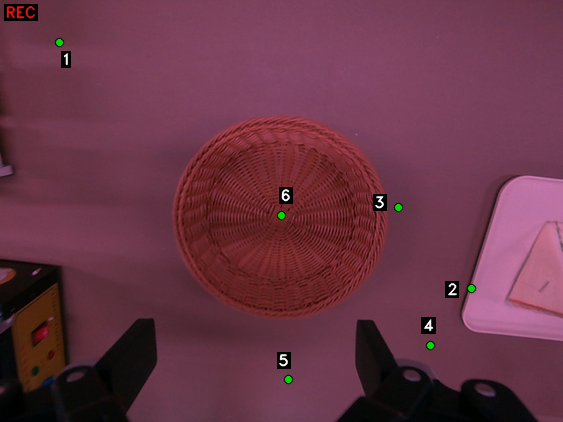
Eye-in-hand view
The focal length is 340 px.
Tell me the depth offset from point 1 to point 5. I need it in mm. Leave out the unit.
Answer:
159
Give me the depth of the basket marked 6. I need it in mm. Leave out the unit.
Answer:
507
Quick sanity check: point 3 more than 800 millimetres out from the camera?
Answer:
nope
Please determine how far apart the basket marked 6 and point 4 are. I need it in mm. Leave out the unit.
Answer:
352
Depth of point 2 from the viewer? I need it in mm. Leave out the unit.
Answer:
547
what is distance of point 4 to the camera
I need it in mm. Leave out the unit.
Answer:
588
